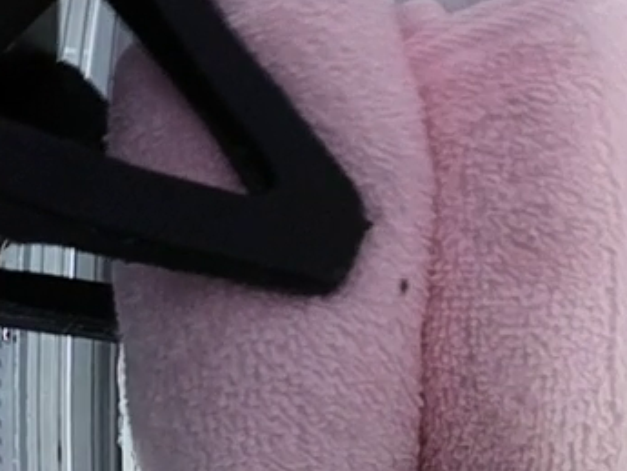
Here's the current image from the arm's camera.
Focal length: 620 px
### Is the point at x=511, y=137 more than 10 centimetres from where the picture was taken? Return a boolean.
False

